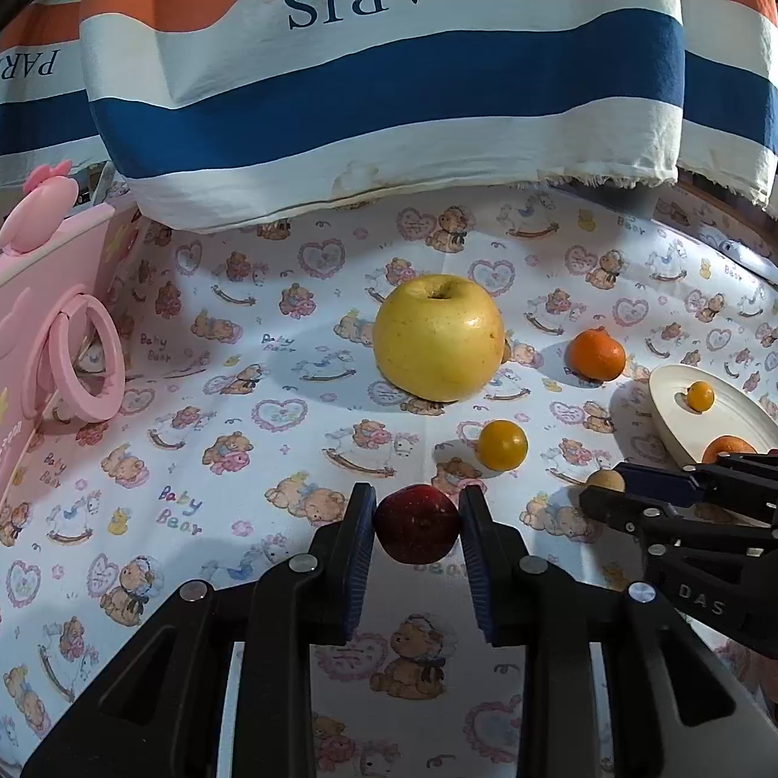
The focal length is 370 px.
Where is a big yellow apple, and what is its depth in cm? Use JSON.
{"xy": [439, 330], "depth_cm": 20.2}
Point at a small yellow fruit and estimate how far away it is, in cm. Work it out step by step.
Pixel: (503, 441)
Endpoints: (491, 469), (513, 423)
Apparent span = √((513 - 491)² + (469 - 423)²) = 51 px
True span ≈ 2.8 cm
Depth = focal length · true span / apparent span = 370 · 2.8 / 51 = 20.3 cm
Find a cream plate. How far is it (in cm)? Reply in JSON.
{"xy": [685, 430], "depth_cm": 24.4}
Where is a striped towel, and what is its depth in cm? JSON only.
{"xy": [243, 112], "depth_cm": 15.9}
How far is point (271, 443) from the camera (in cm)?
20.3
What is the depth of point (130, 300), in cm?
27.6
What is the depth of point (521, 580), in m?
0.073
